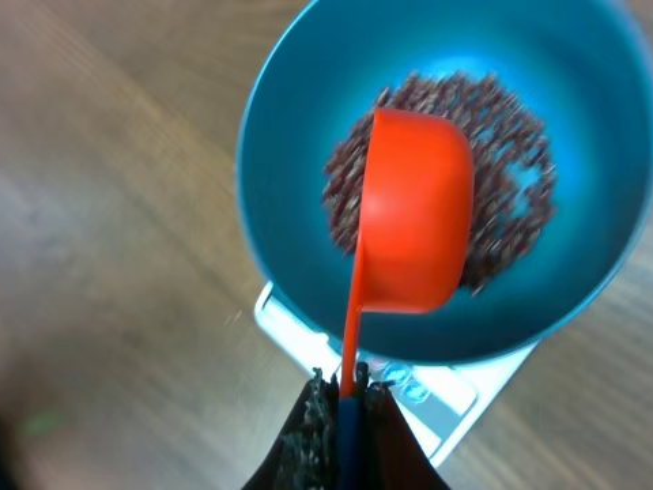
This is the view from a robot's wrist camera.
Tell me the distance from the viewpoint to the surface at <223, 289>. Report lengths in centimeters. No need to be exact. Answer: 34 centimeters.
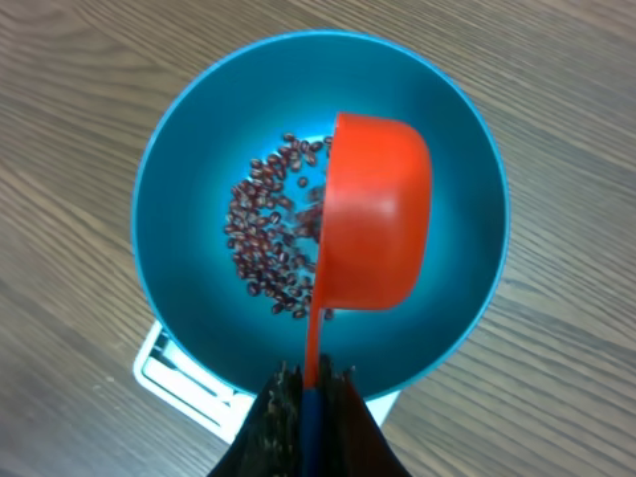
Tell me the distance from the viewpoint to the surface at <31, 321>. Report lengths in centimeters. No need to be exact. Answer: 31 centimeters.
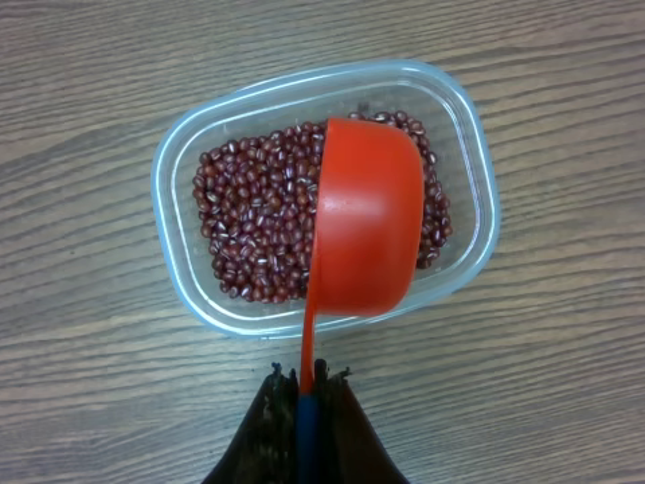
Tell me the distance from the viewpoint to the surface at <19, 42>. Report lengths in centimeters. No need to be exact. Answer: 27 centimeters.
